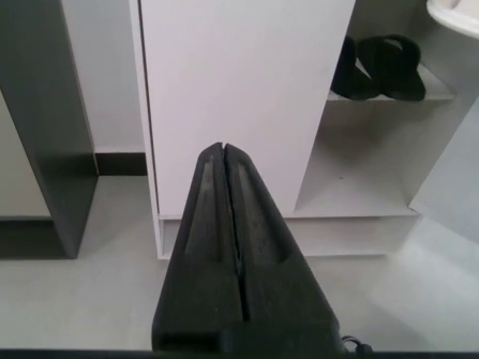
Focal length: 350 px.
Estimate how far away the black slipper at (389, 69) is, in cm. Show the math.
Actual size ≈ 8.4 cm
Edges: (368, 73), (417, 66)
Size in pixels = √((417 − 368)² + (73 − 66)²) = 49 px
Depth = focal length × actual size ÷ size in pixels = 350 × 8.4 ÷ 49 = 60.0 cm
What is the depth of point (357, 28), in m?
0.689
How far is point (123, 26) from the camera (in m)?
0.688
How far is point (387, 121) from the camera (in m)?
0.764
